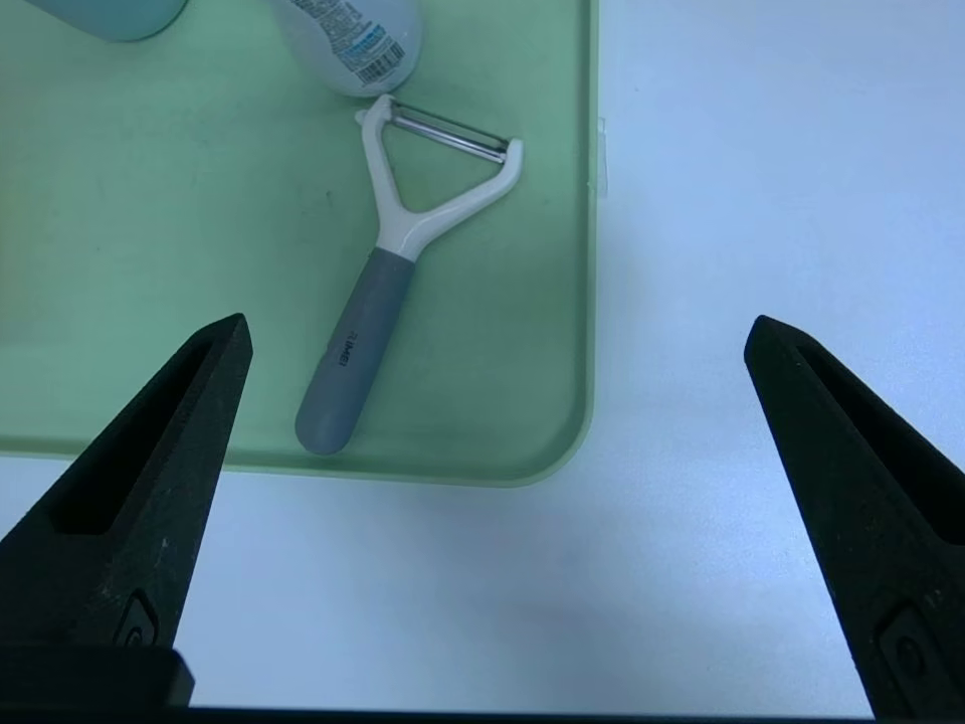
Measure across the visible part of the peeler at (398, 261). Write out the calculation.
True size ≈ 14.0 cm
Edge pixels: (333, 453), (447, 119)
Apparent size = √((447 - 333)² + (453 - 119)²) = 353 px
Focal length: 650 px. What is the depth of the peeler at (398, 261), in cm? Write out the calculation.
Distance = focal length · true size / apparent size = 650 · 14.0 / 353 = 25.8 cm
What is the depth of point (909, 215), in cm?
22.4
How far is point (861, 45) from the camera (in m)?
0.23
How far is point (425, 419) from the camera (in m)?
0.27
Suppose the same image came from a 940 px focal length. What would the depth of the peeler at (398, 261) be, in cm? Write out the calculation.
Distance = focal length · true size / apparent size = 940 · 14.0 / 353 = 37.3 cm
